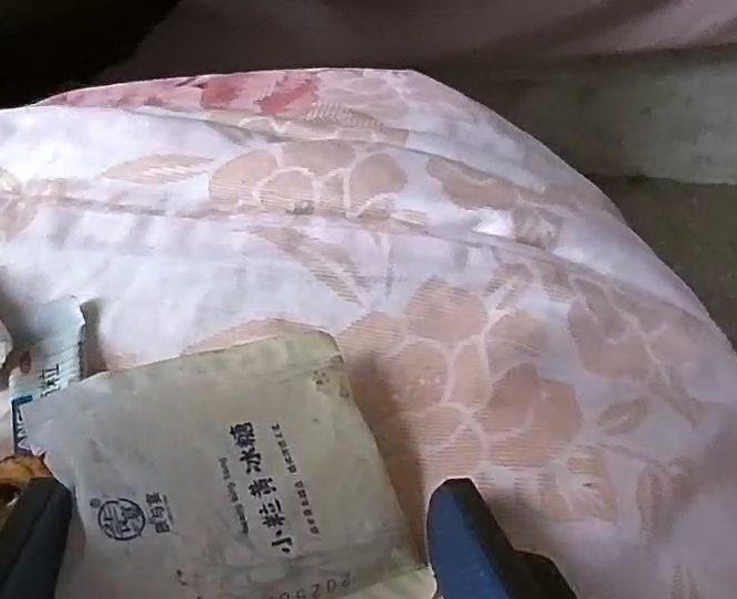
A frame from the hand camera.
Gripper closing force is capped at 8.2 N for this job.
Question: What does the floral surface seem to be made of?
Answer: It seems to be made of woven fabric.

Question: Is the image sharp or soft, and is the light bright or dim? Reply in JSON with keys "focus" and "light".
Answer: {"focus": "soft", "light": "dim"}

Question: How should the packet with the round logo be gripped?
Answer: Gently, by its edges, without tearing it.

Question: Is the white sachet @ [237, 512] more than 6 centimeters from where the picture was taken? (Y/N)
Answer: Y

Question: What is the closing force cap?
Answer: 8.2 N

